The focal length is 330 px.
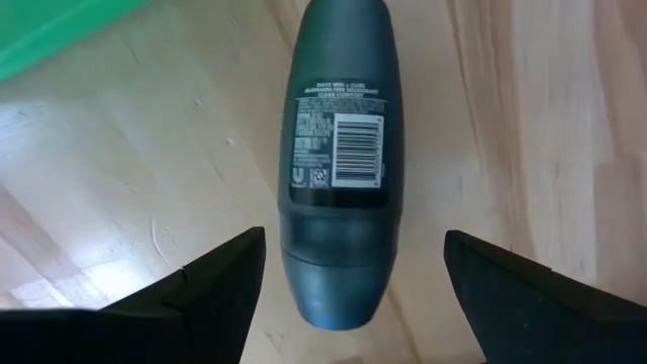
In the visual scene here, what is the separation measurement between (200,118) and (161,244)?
6.9 cm

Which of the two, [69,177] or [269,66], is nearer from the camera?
[269,66]

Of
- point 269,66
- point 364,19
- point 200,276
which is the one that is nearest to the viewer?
point 200,276

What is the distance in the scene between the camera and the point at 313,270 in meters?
0.10

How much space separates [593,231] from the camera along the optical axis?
151mm

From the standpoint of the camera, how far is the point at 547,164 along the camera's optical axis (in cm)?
13.6

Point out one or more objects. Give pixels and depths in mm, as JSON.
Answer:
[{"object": "wooden table", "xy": [121, 202], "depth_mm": 146}, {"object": "grey bottle", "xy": [336, 152], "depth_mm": 92}]

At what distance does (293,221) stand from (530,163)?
10.4 centimetres

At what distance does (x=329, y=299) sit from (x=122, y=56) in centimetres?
11.2

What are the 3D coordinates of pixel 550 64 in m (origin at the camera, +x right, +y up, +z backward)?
(0.081, 0.044, -0.117)

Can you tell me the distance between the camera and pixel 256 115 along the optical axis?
0.417 ft

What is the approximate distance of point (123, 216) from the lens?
0.15 metres

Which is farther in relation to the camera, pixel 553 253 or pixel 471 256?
pixel 553 253

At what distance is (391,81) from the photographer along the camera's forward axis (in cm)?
9.5

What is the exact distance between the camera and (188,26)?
11.3 centimetres

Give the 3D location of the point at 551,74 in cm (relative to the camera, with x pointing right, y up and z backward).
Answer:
(8.3, 4.1, -11.9)

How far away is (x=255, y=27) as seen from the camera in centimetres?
11.3

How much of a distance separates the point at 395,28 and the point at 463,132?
1.90 inches
